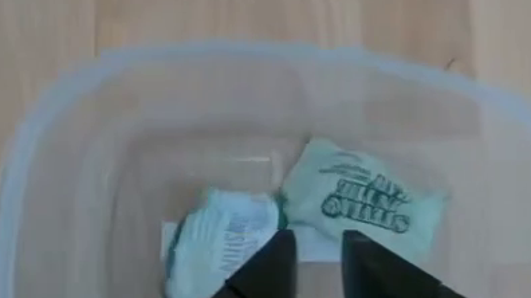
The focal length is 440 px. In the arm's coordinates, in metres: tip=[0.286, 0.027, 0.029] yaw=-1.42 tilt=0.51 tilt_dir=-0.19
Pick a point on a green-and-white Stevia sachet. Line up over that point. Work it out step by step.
Green-and-white Stevia sachet: pixel (345, 195)
Where the gripper would land: (284, 241)
Offset right in the image ≈ 0.018 m
Offset up in the image ≈ 0.014 m
Image right, in the arm's axes = (cos(yaw), sin(yaw)) = (cos(-1.42), sin(-1.42)) = (0.150, -0.989)
Image up, in the arm's axes = (-sin(yaw), cos(yaw)) = (0.989, 0.150)
Move = offset right × image right + offset up × image up = 0.018 × (0.150, -0.989) + 0.014 × (0.989, 0.150) = (0.017, -0.016) m
Goal = tip + move = (0.286, 0.027) + (0.017, -0.016) = (0.303, 0.011) m
Distance to move = √(0.017² + (-0.016)²) = 0.023 m
Lined up before the move (within 0.02 m)? 0.023 ≥ 0.02, so no
